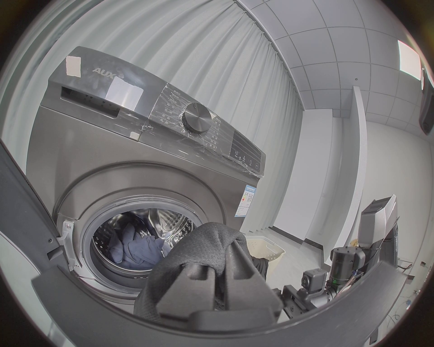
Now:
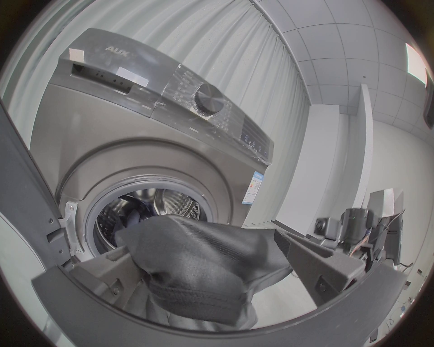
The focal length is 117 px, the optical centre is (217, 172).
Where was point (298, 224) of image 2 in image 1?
[296, 230]
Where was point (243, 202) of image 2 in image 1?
[236, 215]
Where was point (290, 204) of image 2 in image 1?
[287, 209]
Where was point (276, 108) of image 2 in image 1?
[269, 115]
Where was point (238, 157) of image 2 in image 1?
[229, 173]
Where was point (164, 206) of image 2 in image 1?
[159, 218]
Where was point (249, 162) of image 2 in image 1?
[240, 176]
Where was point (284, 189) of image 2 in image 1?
[281, 195]
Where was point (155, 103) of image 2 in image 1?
[142, 126]
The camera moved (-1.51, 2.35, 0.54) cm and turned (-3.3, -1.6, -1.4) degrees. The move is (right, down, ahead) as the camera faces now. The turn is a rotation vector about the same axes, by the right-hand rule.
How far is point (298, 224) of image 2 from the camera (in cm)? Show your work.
Match in image 1: (296, 230)
Lens distortion: too large to triangulate
Estimated depth ≈ 188.3 cm
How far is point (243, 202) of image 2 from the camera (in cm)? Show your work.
Match in image 1: (236, 215)
Lens distortion: small
Without the rotation = (236, 215) rotated by (3.3, 1.6, 1.4) degrees = (238, 208)
Disparity in y = 208 - 202 = 6 px, too small to triangulate
Estimated depth ≈ 36.6 cm
